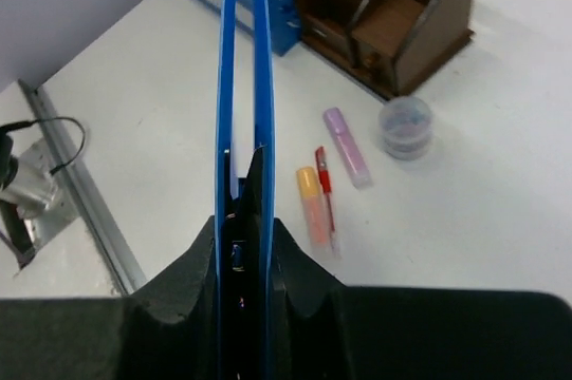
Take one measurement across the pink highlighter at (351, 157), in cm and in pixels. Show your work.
True size ≈ 11.4 cm
Edges: (329, 108), (364, 185)
Size in the image = √((364 - 329)² + (185 - 108)²) = 85 px
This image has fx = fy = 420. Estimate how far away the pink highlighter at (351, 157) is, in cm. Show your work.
Depth = focal length × true size / size in the image = 420 × 11.4 / 85 = 56.3 cm
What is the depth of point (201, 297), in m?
0.08
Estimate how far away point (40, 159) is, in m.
0.71
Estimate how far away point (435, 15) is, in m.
0.46
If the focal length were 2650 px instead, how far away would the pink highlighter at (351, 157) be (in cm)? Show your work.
Depth = focal length × true size / size in the image = 2650 × 11.4 / 85 = 355.4 cm
